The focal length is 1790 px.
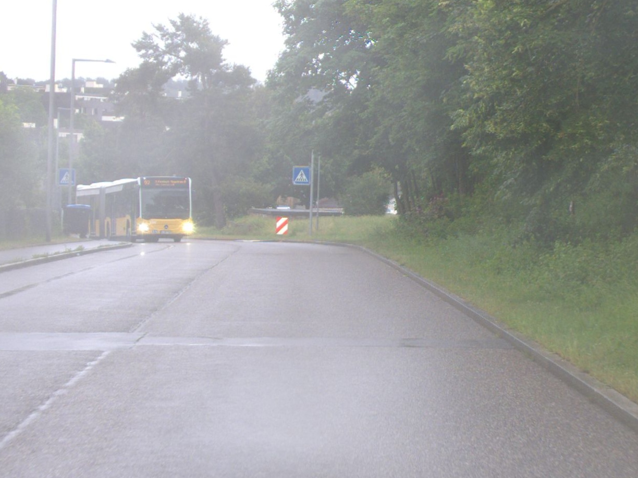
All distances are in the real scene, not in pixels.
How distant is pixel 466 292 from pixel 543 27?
16.9 feet

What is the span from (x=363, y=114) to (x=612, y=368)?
171 feet

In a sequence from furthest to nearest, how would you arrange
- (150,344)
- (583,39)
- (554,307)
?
(583,39) → (554,307) → (150,344)

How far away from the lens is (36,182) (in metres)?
50.9

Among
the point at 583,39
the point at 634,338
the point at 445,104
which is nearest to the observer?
the point at 634,338

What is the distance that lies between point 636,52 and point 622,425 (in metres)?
11.1

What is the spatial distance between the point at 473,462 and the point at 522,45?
1128 centimetres

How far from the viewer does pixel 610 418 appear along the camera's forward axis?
11255 mm

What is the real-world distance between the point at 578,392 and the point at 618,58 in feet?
30.2

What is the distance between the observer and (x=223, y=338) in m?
16.7

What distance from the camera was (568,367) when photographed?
46.7 ft

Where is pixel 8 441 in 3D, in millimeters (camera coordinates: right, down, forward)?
(-1718, 1114, 9923)

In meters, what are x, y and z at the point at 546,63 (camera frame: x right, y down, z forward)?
(2.66, -2.03, 20.78)

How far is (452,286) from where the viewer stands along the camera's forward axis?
84.4 ft

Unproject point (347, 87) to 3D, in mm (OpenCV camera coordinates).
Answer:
(1027, -5334, 63209)

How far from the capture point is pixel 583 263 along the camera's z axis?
80.2 ft

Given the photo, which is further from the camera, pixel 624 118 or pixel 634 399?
pixel 624 118

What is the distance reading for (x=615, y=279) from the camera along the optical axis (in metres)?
19.9

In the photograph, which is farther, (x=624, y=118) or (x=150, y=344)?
(x=624, y=118)

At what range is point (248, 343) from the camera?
16.2m

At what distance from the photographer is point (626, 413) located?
11305 mm

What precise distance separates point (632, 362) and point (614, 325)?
262 centimetres
